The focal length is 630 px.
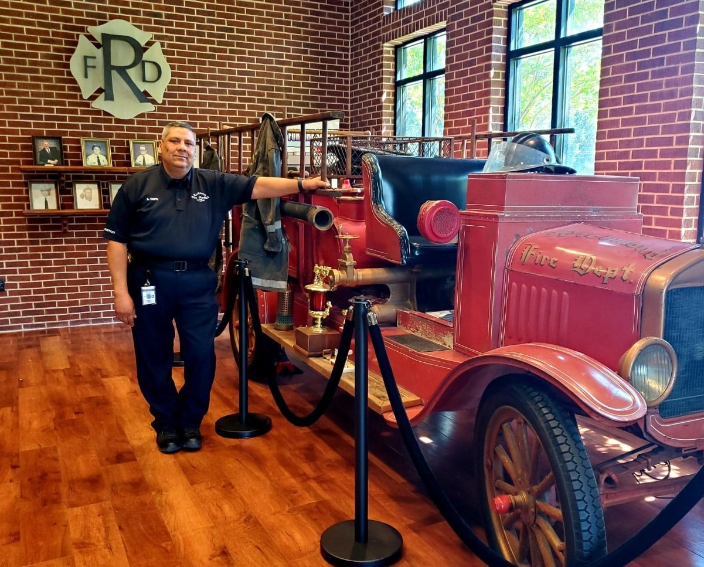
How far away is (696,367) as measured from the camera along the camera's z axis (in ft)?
6.66

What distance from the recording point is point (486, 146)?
5609 millimetres

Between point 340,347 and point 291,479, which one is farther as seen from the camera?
point 291,479

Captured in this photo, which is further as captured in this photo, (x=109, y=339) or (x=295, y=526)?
(x=109, y=339)

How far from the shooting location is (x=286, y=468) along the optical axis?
10.1ft

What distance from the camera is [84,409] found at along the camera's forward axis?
391 centimetres

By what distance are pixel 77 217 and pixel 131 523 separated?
4491 mm

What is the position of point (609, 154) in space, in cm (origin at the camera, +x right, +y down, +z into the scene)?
(174, -87, 429)

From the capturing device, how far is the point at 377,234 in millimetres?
3270

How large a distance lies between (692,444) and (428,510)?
111 centimetres

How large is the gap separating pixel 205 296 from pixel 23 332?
3811 mm

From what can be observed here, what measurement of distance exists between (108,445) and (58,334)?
3.09 metres

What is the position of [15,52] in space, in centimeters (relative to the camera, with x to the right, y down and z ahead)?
(-312, -214, 589)

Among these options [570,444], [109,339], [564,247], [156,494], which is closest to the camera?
[570,444]

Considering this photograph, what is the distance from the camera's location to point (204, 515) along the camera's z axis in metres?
2.64

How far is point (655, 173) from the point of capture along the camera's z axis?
13.0 ft

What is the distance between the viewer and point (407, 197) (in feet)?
11.9

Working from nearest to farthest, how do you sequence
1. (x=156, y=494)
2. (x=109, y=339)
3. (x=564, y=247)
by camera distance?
(x=564, y=247) < (x=156, y=494) < (x=109, y=339)

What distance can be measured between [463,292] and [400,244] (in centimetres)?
55

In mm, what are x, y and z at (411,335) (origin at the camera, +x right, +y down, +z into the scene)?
(294, 257, 3125)

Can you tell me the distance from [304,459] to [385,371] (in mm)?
1176

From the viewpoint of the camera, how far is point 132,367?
4832mm

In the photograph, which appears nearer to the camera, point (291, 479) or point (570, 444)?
point (570, 444)
